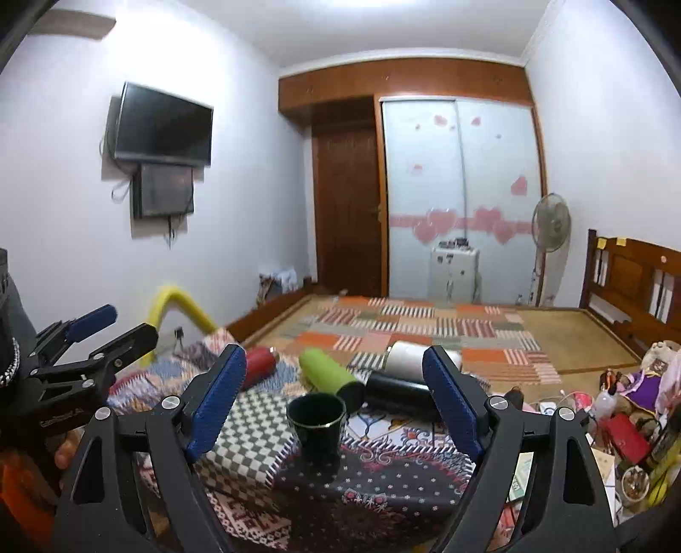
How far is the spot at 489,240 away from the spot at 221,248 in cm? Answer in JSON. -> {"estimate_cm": 214}
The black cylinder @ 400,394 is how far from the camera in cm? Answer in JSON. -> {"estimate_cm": 37}
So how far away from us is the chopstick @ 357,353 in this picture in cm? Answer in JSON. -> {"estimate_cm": null}
